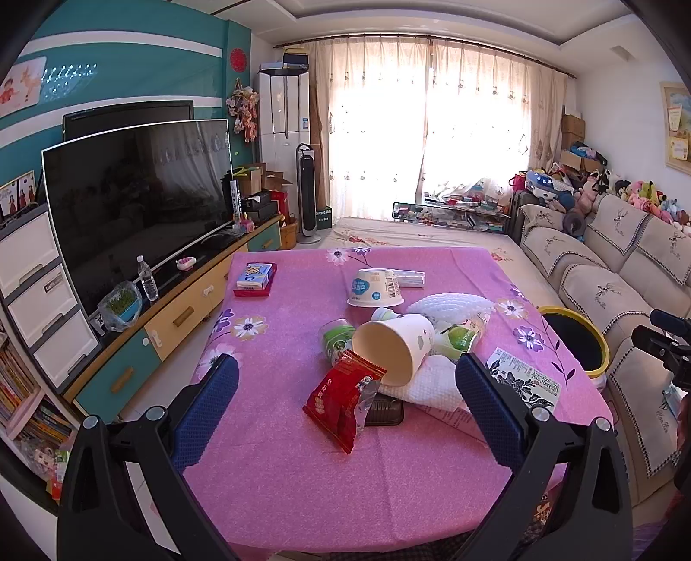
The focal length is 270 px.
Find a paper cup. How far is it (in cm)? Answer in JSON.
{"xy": [397, 345], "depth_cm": 25.2}
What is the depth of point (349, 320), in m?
0.424
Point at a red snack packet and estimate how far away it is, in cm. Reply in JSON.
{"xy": [339, 404], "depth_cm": 23.2}
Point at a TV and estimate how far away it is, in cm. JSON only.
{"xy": [125, 193], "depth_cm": 100.6}
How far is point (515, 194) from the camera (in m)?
2.252
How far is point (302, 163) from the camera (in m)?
2.248
